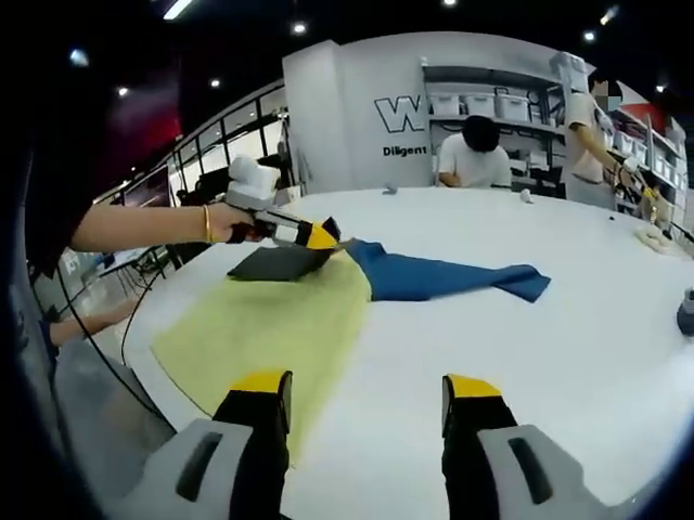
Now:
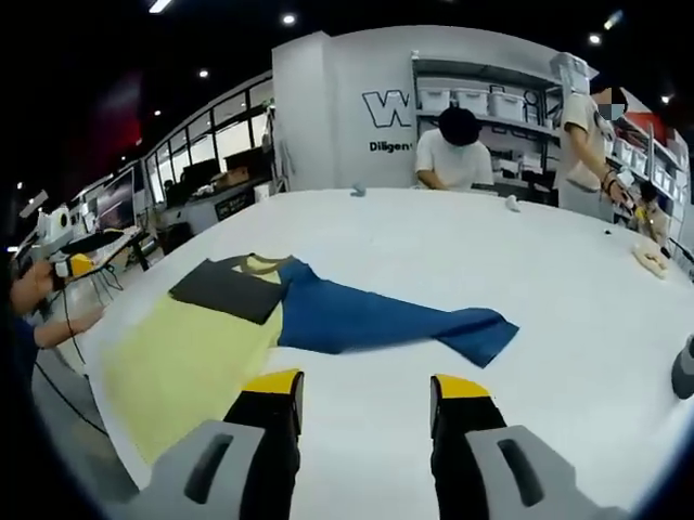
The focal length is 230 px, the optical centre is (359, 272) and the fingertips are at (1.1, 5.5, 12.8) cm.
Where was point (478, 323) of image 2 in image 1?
[520, 275]
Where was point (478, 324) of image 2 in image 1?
[521, 276]
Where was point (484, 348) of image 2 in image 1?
[529, 290]
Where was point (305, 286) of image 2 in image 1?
[376, 260]
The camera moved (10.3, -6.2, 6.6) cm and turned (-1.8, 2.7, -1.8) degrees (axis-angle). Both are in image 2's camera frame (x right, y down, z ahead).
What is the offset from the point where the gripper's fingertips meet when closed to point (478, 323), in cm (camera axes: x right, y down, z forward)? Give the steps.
In image 1: (520, 275)
Lens distortion: too large to triangulate
Estimated depth ≈ 26.0 cm
Right of the camera ≈ 15.2 cm
Down from the camera ≈ 6.5 cm
From the fingertips = (right, down, depth) - fingertips = (15.2, 6.5, 26.0) - (1.1, 5.5, 12.8) = (14.1, 1.0, 13.2) cm
Between the fingers? no
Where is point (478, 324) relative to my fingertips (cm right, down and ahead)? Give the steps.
In image 1: (521, 276)
Lens distortion: too large to triangulate
Estimated depth ≈ 26.0 cm
Right of the camera ≈ 15.2 cm
Down from the camera ≈ 6.6 cm
From the fingertips = (right, down, depth) - fingertips = (15.2, 6.6, 26.0) - (1.1, 5.5, 12.8) = (14.1, 1.1, 13.2) cm
Between the fingers? no
